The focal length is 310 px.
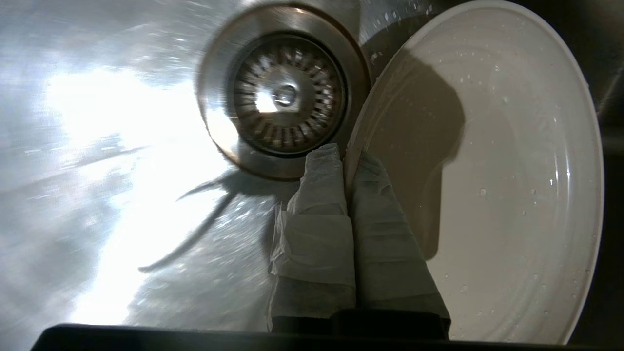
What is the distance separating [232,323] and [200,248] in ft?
0.227

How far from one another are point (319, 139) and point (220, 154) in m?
0.075

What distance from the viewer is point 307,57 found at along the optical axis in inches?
8.84

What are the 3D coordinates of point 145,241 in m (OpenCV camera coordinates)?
(-0.123, 0.048, 0.229)

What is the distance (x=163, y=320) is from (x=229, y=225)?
9.0 cm

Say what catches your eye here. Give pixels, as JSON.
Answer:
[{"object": "drain", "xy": [287, 94]}]

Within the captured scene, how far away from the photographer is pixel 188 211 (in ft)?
0.766

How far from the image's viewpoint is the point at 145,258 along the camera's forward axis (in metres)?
0.231

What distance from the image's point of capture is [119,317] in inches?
9.23

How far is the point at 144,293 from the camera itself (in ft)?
0.768

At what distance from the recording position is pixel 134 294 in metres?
0.233

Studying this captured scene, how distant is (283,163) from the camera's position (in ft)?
0.782

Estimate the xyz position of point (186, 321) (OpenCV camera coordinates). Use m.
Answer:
(-0.099, 0.115, 0.244)

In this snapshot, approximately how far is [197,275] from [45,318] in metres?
0.108

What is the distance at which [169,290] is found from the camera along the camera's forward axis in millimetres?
238
